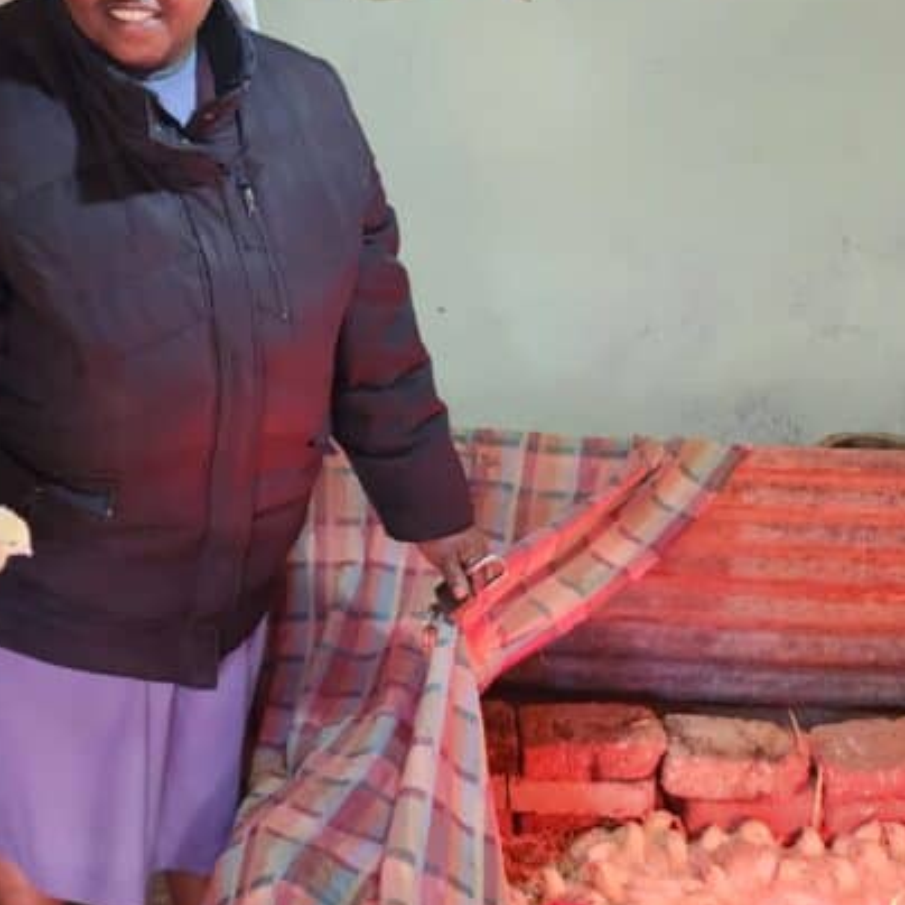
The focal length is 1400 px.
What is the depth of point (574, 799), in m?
2.63
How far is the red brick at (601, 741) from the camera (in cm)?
260.0
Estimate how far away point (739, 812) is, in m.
2.64
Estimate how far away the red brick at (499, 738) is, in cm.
259.2
